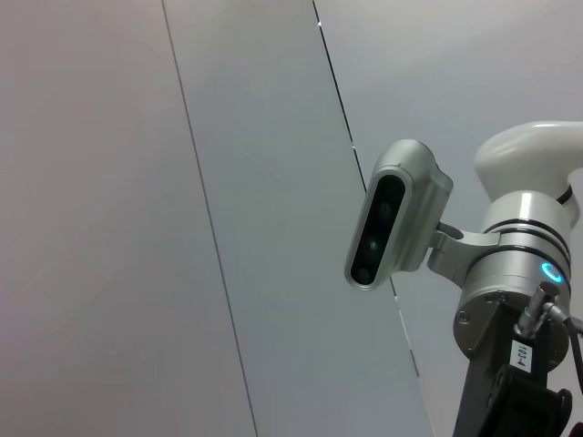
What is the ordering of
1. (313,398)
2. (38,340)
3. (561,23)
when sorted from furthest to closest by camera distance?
(561,23) > (313,398) > (38,340)

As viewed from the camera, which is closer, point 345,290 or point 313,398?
point 313,398

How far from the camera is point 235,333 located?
607 mm

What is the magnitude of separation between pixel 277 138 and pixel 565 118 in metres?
0.409

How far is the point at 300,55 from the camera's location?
3.052ft

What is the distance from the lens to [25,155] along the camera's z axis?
0.468m

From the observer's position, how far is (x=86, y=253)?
487 mm

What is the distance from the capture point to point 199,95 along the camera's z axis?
68.5 centimetres

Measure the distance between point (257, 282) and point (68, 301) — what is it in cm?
25.2

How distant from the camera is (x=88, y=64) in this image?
21.95 inches

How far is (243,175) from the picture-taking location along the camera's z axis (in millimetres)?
710

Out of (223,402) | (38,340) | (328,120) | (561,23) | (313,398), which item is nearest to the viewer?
(38,340)

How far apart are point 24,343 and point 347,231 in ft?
1.822

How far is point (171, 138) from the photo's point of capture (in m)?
0.622

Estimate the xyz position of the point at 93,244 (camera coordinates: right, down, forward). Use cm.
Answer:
(-17.1, 2.1, 49.6)

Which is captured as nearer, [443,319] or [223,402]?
[223,402]

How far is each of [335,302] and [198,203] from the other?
0.897ft

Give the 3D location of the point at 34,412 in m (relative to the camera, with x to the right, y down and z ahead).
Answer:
(-0.183, 0.140, 0.408)

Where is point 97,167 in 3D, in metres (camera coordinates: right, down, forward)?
(-0.177, -0.051, 0.527)

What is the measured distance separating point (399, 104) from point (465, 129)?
0.395ft

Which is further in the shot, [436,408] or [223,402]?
[436,408]

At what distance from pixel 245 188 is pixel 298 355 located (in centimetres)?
21.8

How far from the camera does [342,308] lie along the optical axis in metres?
0.798
